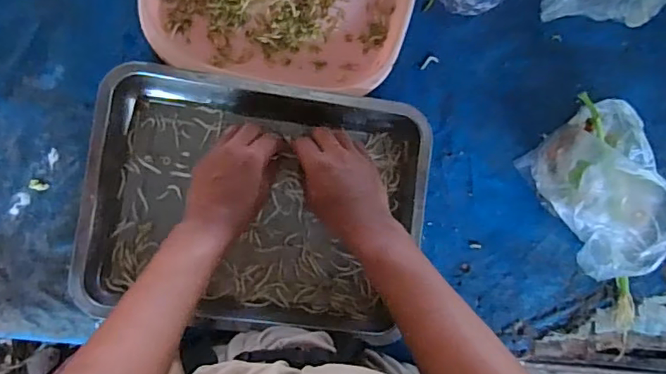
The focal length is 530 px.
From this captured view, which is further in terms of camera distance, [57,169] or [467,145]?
[467,145]

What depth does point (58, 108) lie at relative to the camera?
57.1cm

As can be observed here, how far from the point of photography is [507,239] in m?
0.632

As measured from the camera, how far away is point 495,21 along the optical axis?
2.112 ft

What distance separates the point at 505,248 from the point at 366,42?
0.291 m

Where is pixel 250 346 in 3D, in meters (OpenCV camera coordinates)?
(-0.074, 0.144, 0.479)

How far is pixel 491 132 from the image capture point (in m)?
0.645

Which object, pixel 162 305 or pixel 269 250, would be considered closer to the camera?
pixel 162 305

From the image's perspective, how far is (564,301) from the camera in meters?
0.635

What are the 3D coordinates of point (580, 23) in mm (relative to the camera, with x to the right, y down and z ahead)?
(302, -199, 654)

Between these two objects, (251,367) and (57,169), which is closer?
(251,367)

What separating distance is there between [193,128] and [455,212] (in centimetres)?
31.3

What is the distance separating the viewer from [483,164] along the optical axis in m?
0.636

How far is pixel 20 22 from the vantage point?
0.567 meters

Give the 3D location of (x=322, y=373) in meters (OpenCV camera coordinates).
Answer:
(-0.009, 0.145, 0.415)

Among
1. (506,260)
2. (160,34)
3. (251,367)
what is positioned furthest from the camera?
(506,260)

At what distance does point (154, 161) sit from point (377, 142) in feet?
0.806

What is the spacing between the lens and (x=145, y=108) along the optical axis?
0.574m

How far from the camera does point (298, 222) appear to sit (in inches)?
23.03

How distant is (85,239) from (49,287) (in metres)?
0.081

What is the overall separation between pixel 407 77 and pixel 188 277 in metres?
0.345

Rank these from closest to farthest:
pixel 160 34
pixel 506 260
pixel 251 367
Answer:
pixel 251 367 → pixel 160 34 → pixel 506 260

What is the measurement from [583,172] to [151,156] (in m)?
0.469
